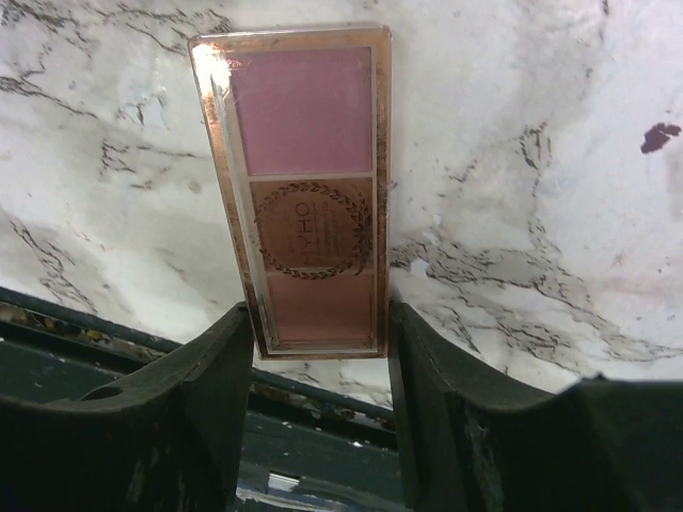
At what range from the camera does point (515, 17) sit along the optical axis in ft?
0.324

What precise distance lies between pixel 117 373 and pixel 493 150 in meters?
0.173

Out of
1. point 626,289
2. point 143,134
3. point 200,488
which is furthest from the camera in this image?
point 626,289

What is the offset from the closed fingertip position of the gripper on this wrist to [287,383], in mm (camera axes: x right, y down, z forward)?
(-19, 35, 35)

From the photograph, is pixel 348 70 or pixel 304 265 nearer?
pixel 348 70

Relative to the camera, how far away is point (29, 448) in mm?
45

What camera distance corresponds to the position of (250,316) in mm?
137

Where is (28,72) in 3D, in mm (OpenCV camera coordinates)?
(-84, -50, 109)

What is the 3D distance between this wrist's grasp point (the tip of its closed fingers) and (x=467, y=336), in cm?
5.5

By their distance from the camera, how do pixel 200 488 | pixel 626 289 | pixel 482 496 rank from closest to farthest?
pixel 482 496 → pixel 200 488 → pixel 626 289

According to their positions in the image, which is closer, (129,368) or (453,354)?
(453,354)

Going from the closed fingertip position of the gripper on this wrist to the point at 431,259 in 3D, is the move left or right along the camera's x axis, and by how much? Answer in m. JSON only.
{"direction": "right", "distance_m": 0.035}

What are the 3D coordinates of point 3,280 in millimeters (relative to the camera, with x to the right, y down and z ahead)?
(-124, 8, 151)

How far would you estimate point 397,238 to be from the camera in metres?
0.135

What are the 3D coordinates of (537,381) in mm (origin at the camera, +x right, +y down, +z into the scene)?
(80, 51, 172)

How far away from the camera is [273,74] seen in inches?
3.83

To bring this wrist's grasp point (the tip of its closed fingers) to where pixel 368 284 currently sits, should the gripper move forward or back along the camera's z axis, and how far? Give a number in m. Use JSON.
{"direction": "back", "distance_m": 0.020}

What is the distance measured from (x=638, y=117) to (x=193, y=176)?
0.126 metres

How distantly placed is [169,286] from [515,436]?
0.130 m

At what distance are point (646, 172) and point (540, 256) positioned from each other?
38mm

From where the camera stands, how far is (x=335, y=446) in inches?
8.09

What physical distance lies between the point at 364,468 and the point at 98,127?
0.634 feet

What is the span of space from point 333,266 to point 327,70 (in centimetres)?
5.4

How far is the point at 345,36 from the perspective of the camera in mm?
94

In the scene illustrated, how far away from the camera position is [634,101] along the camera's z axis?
0.109 metres

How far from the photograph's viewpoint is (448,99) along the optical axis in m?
0.110

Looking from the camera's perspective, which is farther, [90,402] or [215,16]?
[215,16]
